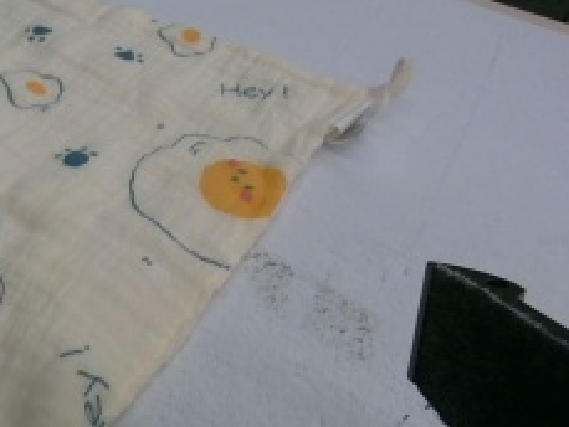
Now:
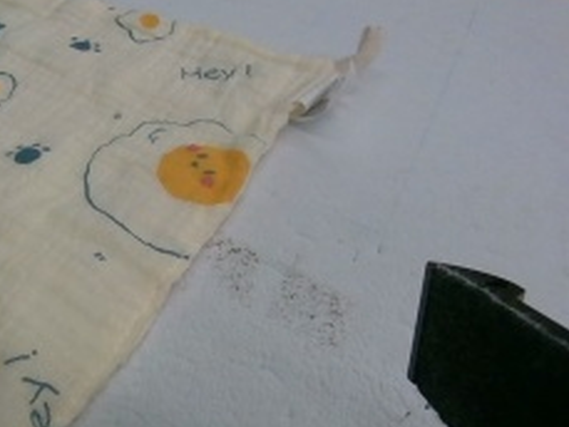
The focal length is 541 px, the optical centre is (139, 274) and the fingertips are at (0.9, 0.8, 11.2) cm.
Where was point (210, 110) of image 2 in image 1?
[249, 127]
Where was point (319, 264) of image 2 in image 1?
[349, 282]
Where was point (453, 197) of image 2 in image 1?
[475, 226]
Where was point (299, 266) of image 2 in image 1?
[331, 283]
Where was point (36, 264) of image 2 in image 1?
[87, 264]
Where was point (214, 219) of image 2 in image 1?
[253, 233]
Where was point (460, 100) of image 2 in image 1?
[484, 134]
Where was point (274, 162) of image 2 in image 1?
[308, 182]
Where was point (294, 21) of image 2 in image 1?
[329, 46]
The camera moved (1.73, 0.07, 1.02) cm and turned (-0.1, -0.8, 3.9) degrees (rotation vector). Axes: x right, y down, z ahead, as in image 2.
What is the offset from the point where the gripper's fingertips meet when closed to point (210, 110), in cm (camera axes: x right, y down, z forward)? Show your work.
Same point in image 1: (249, 127)
Lens distortion: small
Without the rotation = (249, 127) rotated by (0.1, 0.8, -3.9) degrees = (247, 118)
Parallax in x = 247 − 210 = 37 px
Pixels from centre = 247 − 139 = 108 px
Depth = (focal length × move right − pixels from centre × move ahead) / parallax = (541 × 1.73 − 108 × 1.02) / 37 = (935.93 − 110.16) / 37 = 825.77 / 37 = 22.3 cm
Right of the camera = (x − centre x) × depth / focal length = (210 − 139) × 22.3 / 541 = 2.9 cm
Down from the camera = (y − centre y) × depth / focal length = (110 − 274) × 22.3 / 541 = -6.8 cm
Offset = (right, down, depth) − fingertips = (2.9, -6.8, 22.3) − (0.9, 0.8, 11.2) = (2.0, -7.6, 11.1) cm
Would the fingertips close on that exact spot? no
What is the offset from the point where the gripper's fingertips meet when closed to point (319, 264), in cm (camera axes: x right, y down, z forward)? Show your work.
Same point in image 1: (349, 282)
Lens distortion: small
Without the rotation = (349, 282) rotated by (0.1, 0.8, -3.9) degrees = (358, 266)
Parallax in x = 358 − 319 = 39 px
Pixels from centre = 358 − 139 = 219 px
Depth = (focal length × move right − pixels from centre × move ahead) / parallax = (541 × 1.73 − 219 × 1.02) / 39 = (935.93 − 223.38) / 39 = 712.55 / 39 = 18.3 cm
Right of the camera = (x − centre x) × depth / focal length = (319 − 139) × 18.3 / 541 = 6.1 cm
Down from the camera = (y − centre y) × depth / focal length = (264 − 274) × 18.3 / 541 = -0.3 cm
Offset = (right, down, depth) − fingertips = (6.1, -0.3, 18.3) − (0.9, 0.8, 11.2) = (5.2, -1.1, 7.1) cm
Would the fingertips close on that exact spot? no
